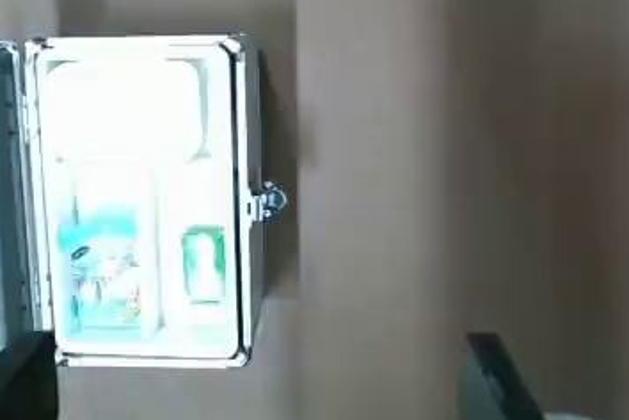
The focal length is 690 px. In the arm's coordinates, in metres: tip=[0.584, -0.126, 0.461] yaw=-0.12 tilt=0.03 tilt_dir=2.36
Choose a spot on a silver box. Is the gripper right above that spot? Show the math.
Silver box: pixel (50, 123)
Spot straight below the gripper: (309, 119)
Gap right in the image ~ -0.190 m
Gap up in the image ~ 0.009 m
Image right, in the arm's axes = (cos(yaw), sin(yaw)) = (cos(-0.12), sin(-0.12)) = (0.993, -0.120)
Image up, in the arm's axes = (-sin(yaw), cos(yaw)) = (0.120, 0.993)
Move = gap right * image right + gap up * image up = -0.190 * (0.993, -0.120) + 0.009 * (0.120, 0.993) = (-0.188, 0.032) m
Target = tip + move = (0.584, -0.126) + (-0.188, 0.032) = (0.396, -0.094) m
Length of the move = sqrt((-0.188)**2 + 0.032**2) = 0.191 m
Lined up (within 0.02 m)? 0.191 >= 0.02, so no
